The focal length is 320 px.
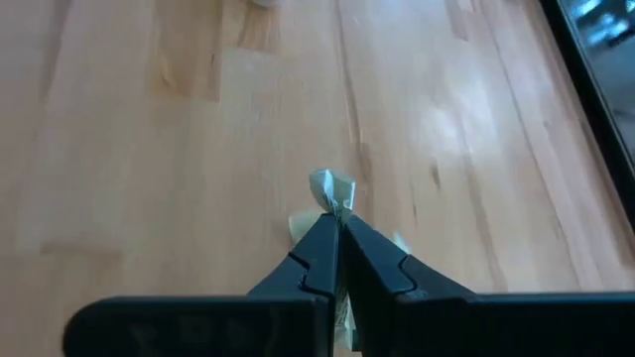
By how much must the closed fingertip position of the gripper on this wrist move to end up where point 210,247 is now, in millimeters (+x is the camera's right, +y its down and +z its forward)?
(-67, 19, 65)

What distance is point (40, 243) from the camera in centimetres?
14.5

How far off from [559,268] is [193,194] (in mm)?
309

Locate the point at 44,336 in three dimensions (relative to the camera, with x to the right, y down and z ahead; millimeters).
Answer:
(-115, 68, 135)

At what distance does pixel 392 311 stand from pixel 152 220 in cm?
14.4

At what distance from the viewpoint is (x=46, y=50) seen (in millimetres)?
174

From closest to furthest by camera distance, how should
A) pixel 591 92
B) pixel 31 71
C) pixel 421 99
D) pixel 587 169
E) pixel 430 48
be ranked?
pixel 31 71 → pixel 421 99 → pixel 430 48 → pixel 587 169 → pixel 591 92

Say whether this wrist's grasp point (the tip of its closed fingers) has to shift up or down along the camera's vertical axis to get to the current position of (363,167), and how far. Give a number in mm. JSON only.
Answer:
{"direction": "up", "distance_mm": 26}

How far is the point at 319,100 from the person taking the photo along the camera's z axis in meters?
0.24

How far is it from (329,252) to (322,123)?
0.17 meters

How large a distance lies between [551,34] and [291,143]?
1.465ft

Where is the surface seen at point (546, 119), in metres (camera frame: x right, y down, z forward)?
(0.260, -0.065, 0.360)

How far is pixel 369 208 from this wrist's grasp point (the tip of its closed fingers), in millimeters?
117

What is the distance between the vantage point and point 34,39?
0.17 metres

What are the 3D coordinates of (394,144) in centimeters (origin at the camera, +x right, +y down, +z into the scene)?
(6.2, -2.6, 25.4)

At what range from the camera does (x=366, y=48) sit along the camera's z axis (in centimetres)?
27.9

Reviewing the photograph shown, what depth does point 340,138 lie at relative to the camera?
23.4cm

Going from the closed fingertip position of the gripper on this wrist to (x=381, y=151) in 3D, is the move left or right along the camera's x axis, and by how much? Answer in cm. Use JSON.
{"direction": "right", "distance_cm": 3.9}

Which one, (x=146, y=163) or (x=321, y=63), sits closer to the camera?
(x=146, y=163)

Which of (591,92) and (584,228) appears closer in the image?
(584,228)

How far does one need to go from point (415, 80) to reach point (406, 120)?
0.05 metres

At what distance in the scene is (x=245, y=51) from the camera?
22.7 cm

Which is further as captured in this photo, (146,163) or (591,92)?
(591,92)

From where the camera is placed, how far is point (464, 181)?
0.27 m

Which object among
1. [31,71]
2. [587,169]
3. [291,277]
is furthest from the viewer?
[587,169]

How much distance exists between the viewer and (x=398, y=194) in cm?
23.8

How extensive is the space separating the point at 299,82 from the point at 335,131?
45mm
